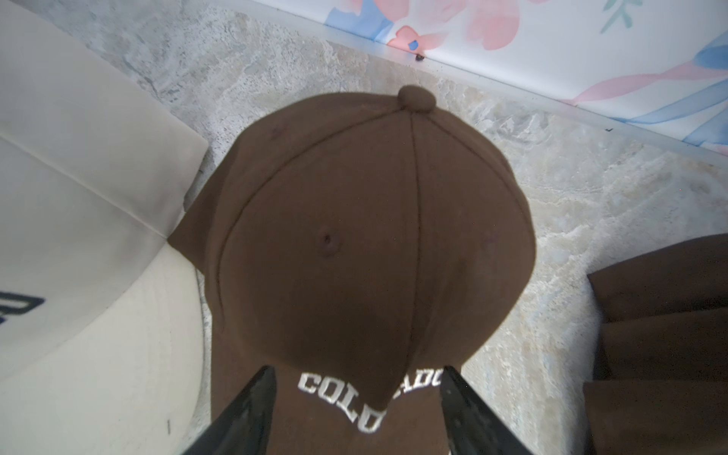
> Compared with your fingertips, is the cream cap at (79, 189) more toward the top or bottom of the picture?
The cream cap at (79, 189) is nearer the top of the picture than the fingertips.
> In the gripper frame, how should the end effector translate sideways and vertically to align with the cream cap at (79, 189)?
You'd move 11.0 cm left and 5.7 cm up.
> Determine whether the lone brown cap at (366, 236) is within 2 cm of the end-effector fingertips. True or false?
False.
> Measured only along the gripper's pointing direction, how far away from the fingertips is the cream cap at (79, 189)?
Still 3.4 cm.
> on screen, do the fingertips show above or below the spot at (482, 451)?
In the image, the fingertips are above the spot at (482, 451).
